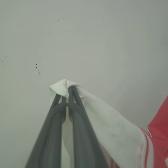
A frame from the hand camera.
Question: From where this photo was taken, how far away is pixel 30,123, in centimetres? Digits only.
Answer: 34.1

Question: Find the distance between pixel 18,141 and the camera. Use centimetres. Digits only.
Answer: 32.9

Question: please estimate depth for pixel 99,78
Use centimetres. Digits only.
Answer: 43.5

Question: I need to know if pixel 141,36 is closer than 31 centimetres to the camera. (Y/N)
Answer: N

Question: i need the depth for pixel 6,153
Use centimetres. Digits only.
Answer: 31.5

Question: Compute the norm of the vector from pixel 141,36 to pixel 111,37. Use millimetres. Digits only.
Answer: 151

